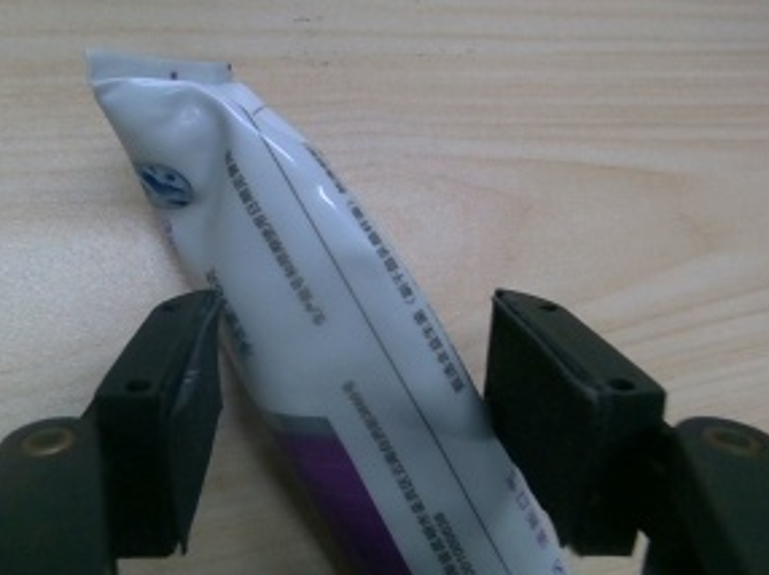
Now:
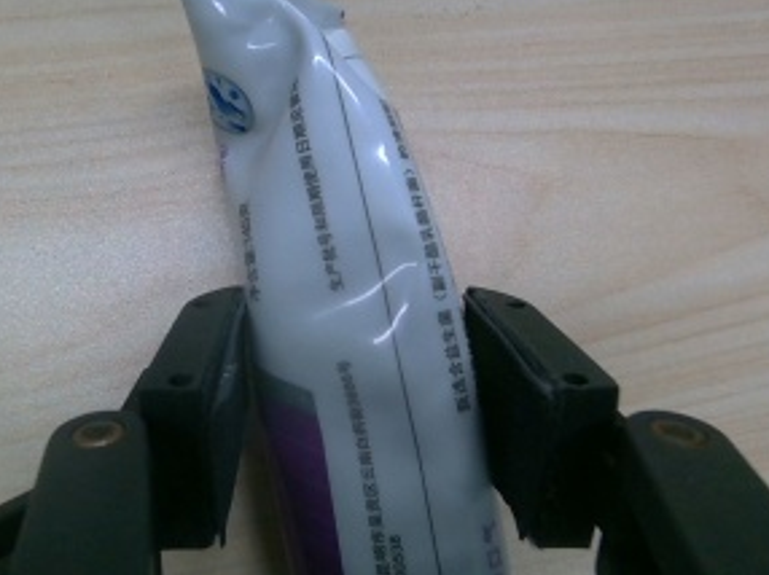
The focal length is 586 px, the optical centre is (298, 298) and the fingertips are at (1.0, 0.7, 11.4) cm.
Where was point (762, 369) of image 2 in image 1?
[703, 368]
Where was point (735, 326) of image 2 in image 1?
[680, 331]
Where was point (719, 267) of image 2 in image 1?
[666, 281]
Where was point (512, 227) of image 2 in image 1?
[500, 242]
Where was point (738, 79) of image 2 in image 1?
[676, 124]
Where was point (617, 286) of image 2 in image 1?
[585, 296]
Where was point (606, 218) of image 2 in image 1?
[576, 237]
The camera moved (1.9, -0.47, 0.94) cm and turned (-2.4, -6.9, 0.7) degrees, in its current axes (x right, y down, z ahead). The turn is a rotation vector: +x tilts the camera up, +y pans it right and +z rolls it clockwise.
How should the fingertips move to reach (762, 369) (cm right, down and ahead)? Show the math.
Same point in image 1: (703, 368)
Lens distortion: small
Corrected for the turn = (703, 368) rotated by (2.4, 6.9, -0.7) degrees = (816, 343)
Shift in x = 816 − 762 = 54 px
Pixels from centre = 816 − 298 = 518 px
Depth = (focal length × move right − pixels from centre × move ahead) ÷ shift = (586 × 1.9 − 518 × 0.94) ÷ 54 = (1113.4 − 486.92) ÷ 54 = 626.48 ÷ 54 = 11.6 cm
Right of the camera = (x − centre x) × depth ÷ focal length = (762 − 298) × 11.6 ÷ 586 = 9.2 cm
Down from the camera = (y − centre y) × depth ÷ focal length = (369 − 298) × 11.6 ÷ 586 = 1.4 cm
Offset = (right, down, depth) − fingertips = (9.2, 1.4, 11.6) − (1.0, 0.7, 11.4) = (8.2, 0.7, 0.2) cm
Is that point where the fingertips would close? no
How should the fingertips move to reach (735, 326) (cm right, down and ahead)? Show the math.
Same point in image 1: (680, 331)
Lens distortion: small
Corrected for the turn = (680, 331) rotated by (2.4, 6.9, -0.7) degrees = (789, 303)
Shift in x = 789 − 735 = 54 px
Pixels from centre = 789 − 298 = 491 px
Depth = (focal length × move right − pixels from centre × move ahead) ÷ shift = (586 × 1.9 − 491 × 0.94) ÷ 54 = (1113.4 − 461.54) ÷ 54 = 651.86 ÷ 54 = 12.1 cm
Right of the camera ≈ 9.2 cm
Down from the camera ≈ 0.6 cm
Offset = (right, down, depth) − fingertips = (9.2, 0.6, 12.1) − (1.0, 0.7, 11.4) = (8.2, -0.1, 0.7) cm
Is that point where the fingertips would close? no
